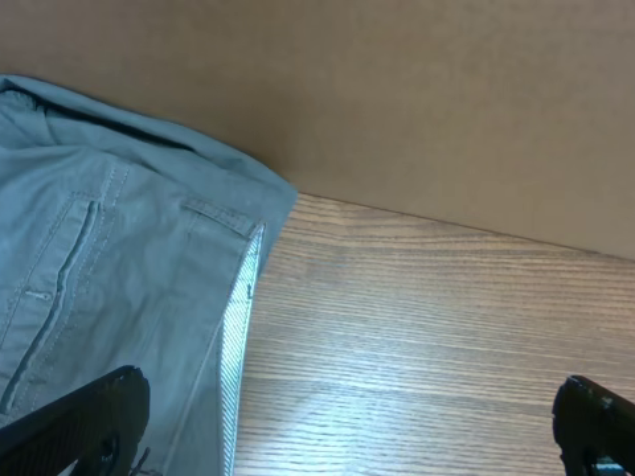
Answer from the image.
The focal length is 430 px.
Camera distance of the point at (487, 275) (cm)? It's roughly 41.7 centimetres from the lens.
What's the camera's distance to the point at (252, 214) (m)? 0.294 metres, roughly.
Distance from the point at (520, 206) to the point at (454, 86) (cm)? I'd say 17.2 centimetres.
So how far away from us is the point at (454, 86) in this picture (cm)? 23.6 centimetres from the camera.
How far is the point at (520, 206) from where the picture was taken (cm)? Close to 36.2 centimetres.
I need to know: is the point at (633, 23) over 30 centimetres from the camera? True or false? false
